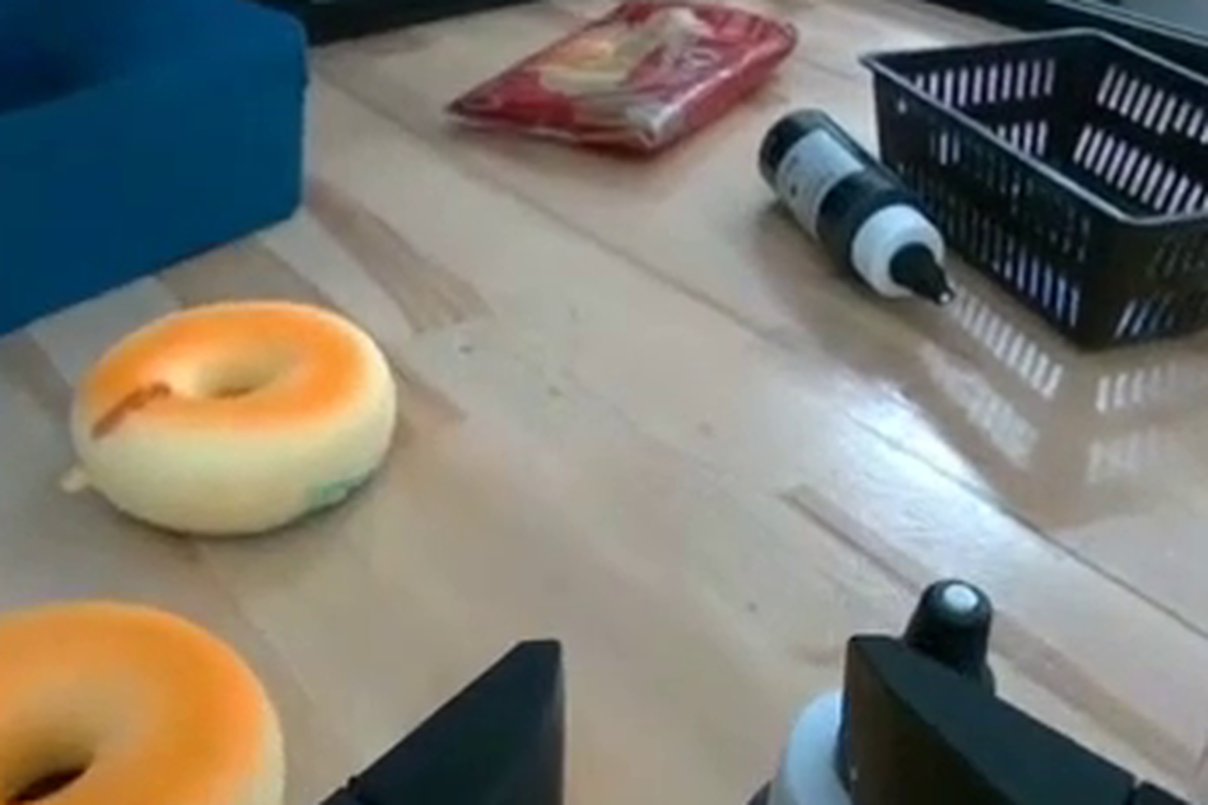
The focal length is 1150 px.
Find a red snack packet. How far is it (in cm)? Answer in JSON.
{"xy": [632, 82], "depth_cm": 50.5}
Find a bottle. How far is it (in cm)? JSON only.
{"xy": [842, 194], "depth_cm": 39.2}
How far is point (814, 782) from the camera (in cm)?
12.0
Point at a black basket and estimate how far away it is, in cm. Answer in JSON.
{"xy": [1143, 141], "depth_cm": 44.0}
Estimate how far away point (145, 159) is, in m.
0.370
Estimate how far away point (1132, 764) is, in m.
0.241
